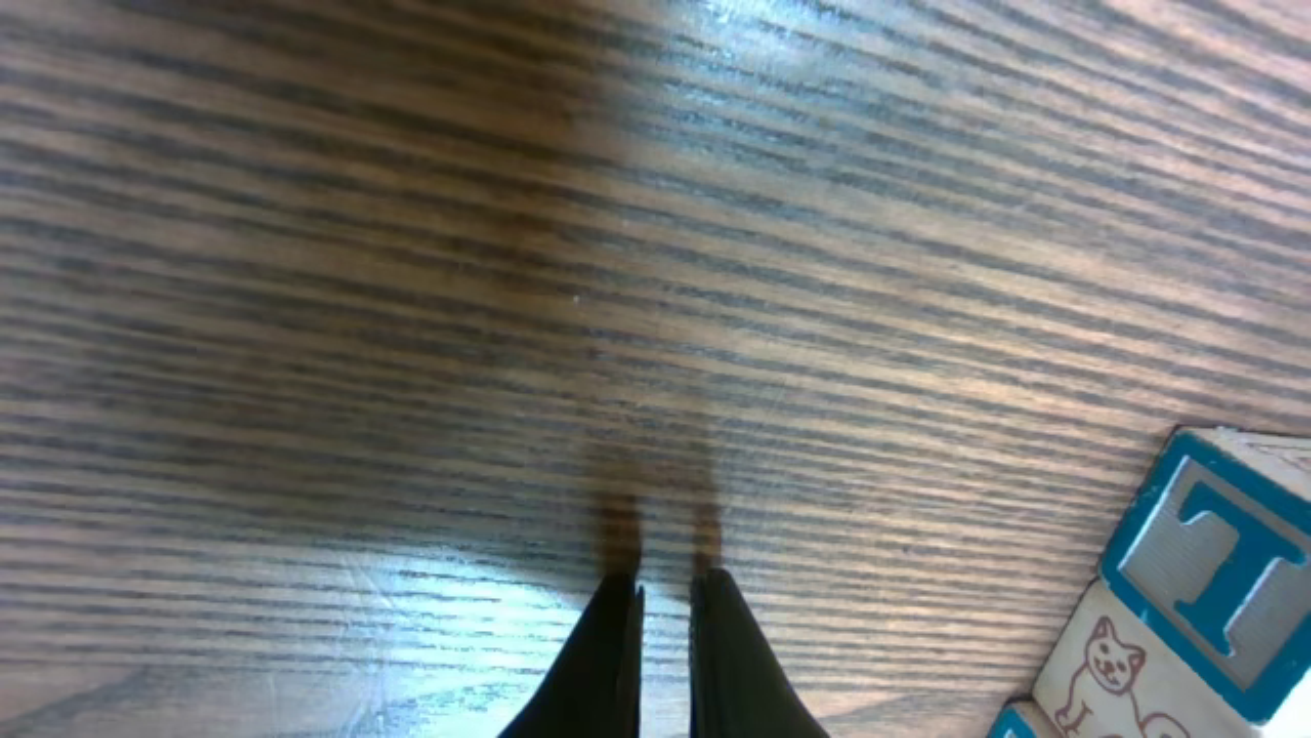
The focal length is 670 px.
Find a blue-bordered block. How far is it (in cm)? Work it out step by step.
Location: (1209, 552)
Opposite edges: (1206, 431), (1206, 681)
Apparent span = 681 − 431 = 250 px
Real span ≈ 3.5 cm
Distance = focal length × real span ÷ apparent span = 670 × 3.5 ÷ 250 = 9.4 cm
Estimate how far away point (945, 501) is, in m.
0.100
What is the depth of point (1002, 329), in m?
0.088
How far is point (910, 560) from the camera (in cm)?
10.4
